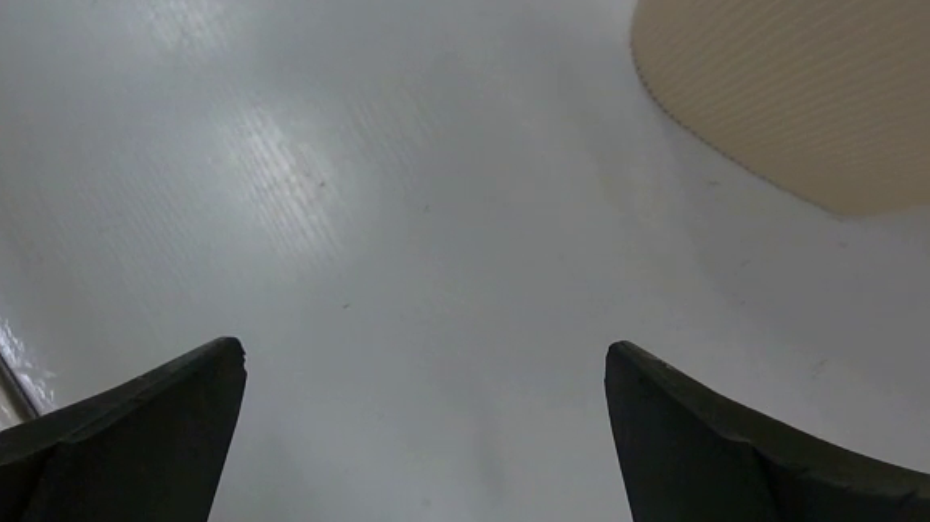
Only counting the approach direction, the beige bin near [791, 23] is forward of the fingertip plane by 16 cm.
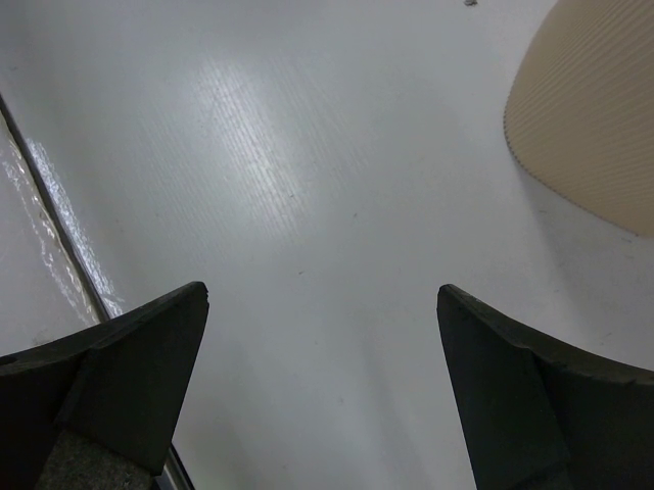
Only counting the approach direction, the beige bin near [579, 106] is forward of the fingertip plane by 15 cm.
